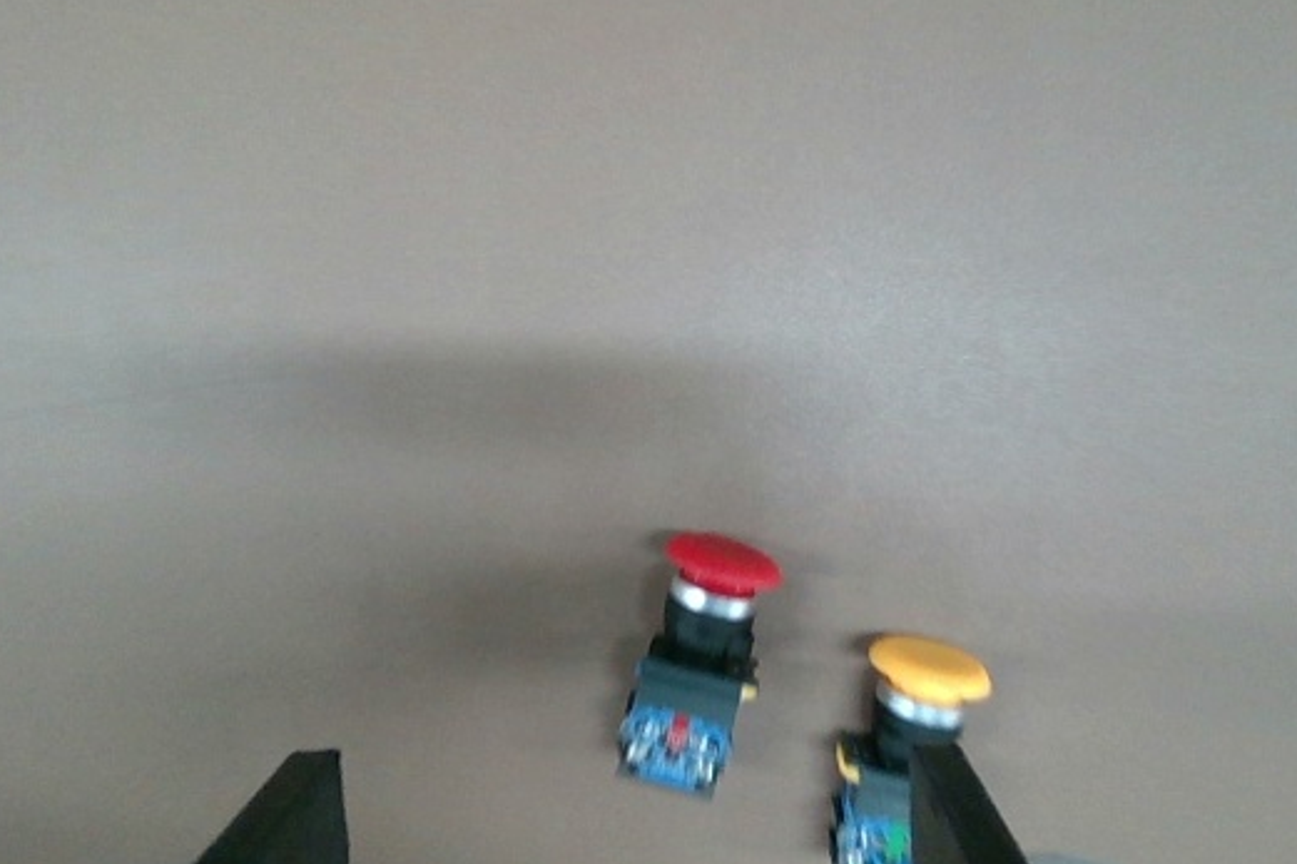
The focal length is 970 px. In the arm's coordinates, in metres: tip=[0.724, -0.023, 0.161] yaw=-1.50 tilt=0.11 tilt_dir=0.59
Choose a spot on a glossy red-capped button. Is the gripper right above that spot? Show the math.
Glossy red-capped button: at (720, 563)
Going straight down, the gripper lands at: (677, 591)
Error right in the image ≈ 0.014 m
Error up in the image ≈ 0.009 m
Image right, in the arm's axes = (cos(yaw), sin(yaw)) = (cos(-1.50), sin(-1.50)) = (0.071, -0.997)
Image up, in the arm's axes = (-sin(yaw), cos(yaw)) = (0.997, 0.071)
Move = error right * image right + error up * image up = 0.014 * (0.071, -0.997) + 0.009 * (0.997, 0.071) = (0.010, -0.013) m
Target = tip + move = (0.724, -0.023) + (0.010, -0.013) = (0.734, -0.036) m
Length of the move = sqrt(0.010^2 + (-0.013)^2) = 0.016 m
Lined up (within 0.02 m)? 0.016 < 0.02, so yes
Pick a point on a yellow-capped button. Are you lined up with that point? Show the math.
Yellow-capped button: at (929, 671)
Going straight down, the gripper lands at: (677, 591)
Error right in the image ≈ 0.078 m
Error up in the image ≈ -0.025 m
Image right, in the arm's axes = (cos(yaw), sin(yaw)) = (cos(-1.50), sin(-1.50)) = (0.071, -0.997)
Image up, in the arm's axes = (-sin(yaw), cos(yaw)) = (0.997, 0.071)
Move = error right * image right + error up * image up = 0.078 * (0.071, -0.997) + (-0.025) * (0.997, 0.071) = (-0.019, -0.080) m
Target = tip + move = (0.724, -0.023) + (-0.019, -0.080) = (0.705, -0.103) m
Length of the move = sqrt((-0.019)^2 + (-0.080)^2) = 0.082 m
Lined up (within 0.02 m)? 0.082 >= 0.02, so no
